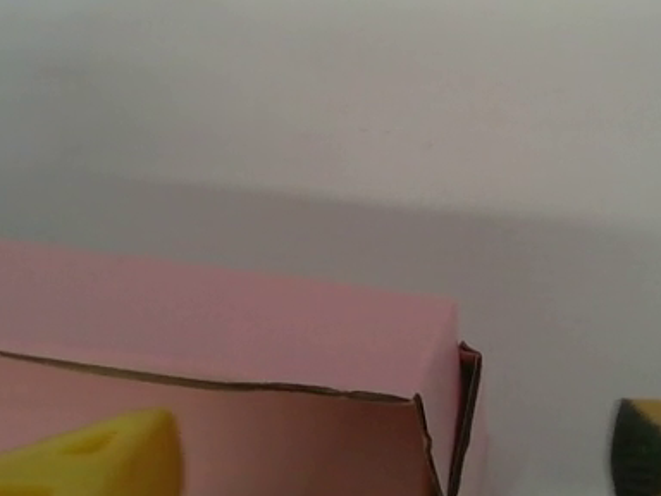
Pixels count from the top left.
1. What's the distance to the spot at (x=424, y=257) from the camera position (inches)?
9.4in
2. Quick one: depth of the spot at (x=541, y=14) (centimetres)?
26.9cm
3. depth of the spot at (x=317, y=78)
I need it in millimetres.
281mm
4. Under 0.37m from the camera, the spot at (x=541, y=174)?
yes
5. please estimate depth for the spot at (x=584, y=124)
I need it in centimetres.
24.6cm
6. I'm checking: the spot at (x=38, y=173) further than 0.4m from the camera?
no
